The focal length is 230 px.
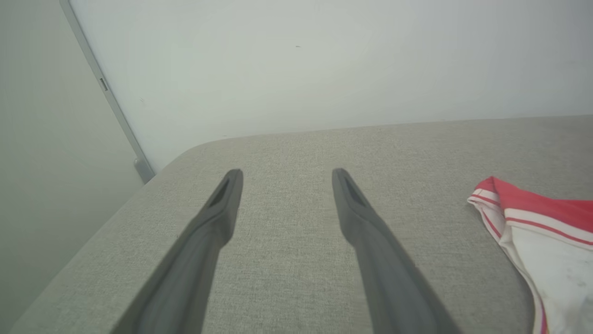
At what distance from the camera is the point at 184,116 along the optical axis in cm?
72.7

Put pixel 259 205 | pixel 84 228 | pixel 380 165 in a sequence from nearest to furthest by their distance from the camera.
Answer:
pixel 259 205 < pixel 380 165 < pixel 84 228

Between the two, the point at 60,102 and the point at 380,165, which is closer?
the point at 380,165

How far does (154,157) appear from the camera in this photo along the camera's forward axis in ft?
2.768

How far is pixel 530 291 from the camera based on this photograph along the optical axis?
6.56 inches

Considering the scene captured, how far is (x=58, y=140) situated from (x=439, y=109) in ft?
3.336

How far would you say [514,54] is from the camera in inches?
20.03

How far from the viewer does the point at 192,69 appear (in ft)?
2.114

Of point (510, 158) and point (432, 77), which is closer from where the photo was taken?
point (510, 158)

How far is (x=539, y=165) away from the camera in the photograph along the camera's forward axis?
276mm

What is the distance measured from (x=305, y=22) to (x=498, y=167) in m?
0.491

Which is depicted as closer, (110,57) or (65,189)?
(65,189)

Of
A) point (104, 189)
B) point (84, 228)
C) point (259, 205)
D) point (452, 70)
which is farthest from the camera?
point (104, 189)

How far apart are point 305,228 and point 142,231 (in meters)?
0.221

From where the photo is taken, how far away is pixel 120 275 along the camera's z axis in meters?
0.239

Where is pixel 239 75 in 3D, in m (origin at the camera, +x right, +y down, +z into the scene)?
(-0.160, -0.234, 0.633)

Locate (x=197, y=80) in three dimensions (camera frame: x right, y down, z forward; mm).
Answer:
(-293, -229, 660)

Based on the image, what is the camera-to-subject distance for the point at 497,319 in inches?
6.19

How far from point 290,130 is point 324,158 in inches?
13.24

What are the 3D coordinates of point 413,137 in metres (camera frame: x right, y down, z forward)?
(0.205, -0.038, 0.394)

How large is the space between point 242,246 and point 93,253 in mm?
212

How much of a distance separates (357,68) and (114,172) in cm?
82.1

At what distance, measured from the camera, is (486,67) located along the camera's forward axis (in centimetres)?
53.1
